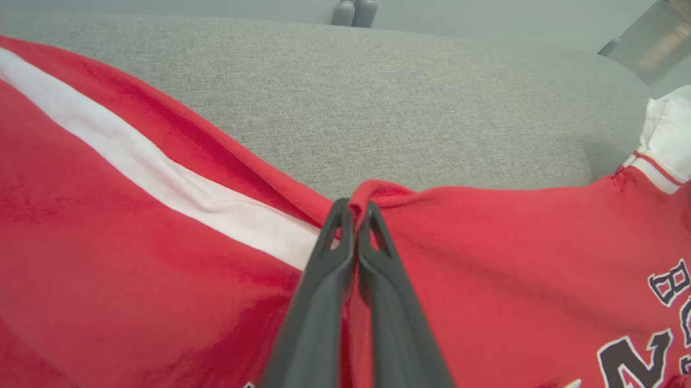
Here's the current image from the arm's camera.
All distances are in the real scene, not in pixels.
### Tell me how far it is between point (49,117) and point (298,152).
Measured in 3D, the distance from point (49,117) to point (298,152) is 12.0 centimetres.

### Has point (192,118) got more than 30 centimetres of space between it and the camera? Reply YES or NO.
NO

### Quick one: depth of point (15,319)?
From the viewpoint of this photo, point (15,319) is 8.9 centimetres away.

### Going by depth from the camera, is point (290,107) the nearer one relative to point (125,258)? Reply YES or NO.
NO

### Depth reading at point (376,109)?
Point (376,109) lies at roughly 24.3 centimetres from the camera.

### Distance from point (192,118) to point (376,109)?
distance from point (376,109) to point (192,118) is roughly 13.3 centimetres

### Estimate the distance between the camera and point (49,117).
Seen from the camera, point (49,117) lies at a depth of 12.9 centimetres.

